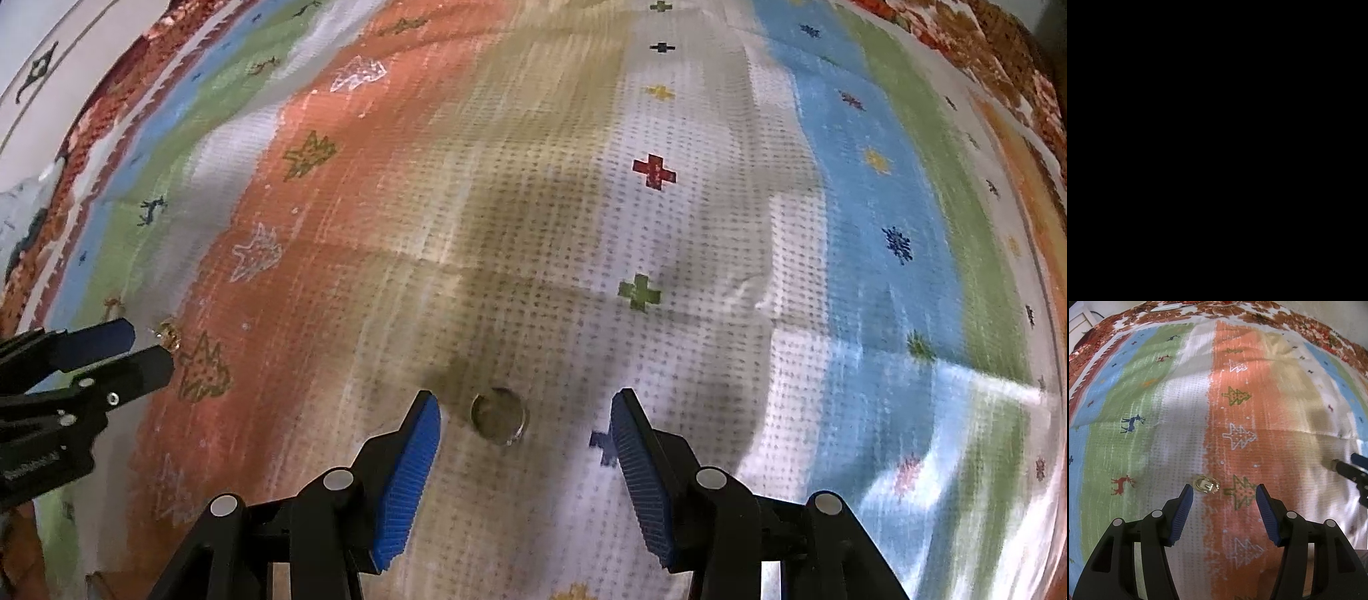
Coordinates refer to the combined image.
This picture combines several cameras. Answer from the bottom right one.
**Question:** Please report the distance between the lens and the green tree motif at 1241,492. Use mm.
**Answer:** About 146 millimetres from the camera.

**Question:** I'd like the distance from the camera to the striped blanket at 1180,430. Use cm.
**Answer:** Its depth is about 16.8 centimetres.

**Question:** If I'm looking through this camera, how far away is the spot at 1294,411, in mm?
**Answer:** The camera is 192 millimetres from the spot at 1294,411.

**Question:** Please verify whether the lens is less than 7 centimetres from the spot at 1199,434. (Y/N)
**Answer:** N

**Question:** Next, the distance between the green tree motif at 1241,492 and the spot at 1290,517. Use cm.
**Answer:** That's roughly 8.1 centimetres.

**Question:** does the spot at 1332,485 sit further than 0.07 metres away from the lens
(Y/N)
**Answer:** Y

